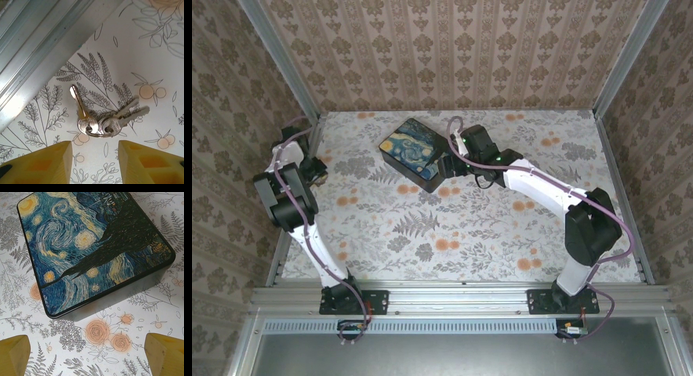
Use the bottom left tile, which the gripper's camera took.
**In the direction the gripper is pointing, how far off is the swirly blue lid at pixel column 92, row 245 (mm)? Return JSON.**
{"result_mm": 141}

